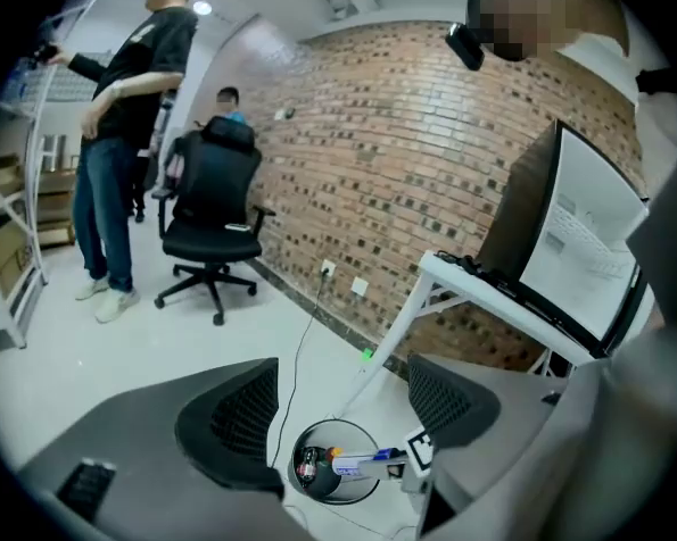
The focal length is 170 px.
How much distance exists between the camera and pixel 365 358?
1.038 meters

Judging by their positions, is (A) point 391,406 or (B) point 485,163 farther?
(A) point 391,406

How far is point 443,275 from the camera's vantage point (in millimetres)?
254

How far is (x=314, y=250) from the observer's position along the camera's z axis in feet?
3.886

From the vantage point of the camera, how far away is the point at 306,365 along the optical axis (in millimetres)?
853

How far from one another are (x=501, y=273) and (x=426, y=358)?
0.488 m

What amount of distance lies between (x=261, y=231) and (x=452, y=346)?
5.524 feet

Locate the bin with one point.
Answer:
[322, 435]

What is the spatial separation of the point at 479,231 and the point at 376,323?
0.768 m

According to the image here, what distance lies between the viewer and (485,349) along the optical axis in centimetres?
69.8

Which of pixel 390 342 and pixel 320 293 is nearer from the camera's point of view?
pixel 390 342

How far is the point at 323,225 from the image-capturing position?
43.91 inches

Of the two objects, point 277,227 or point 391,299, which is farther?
point 277,227

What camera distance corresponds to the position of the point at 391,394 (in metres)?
0.813

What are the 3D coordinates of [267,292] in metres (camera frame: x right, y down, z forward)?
(-0.576, 0.181, 1.341)

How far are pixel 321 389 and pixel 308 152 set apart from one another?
58.67 inches

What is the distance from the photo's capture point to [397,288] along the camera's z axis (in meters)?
0.921

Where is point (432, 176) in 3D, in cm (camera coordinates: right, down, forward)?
(47.5, -47.9, 73.6)
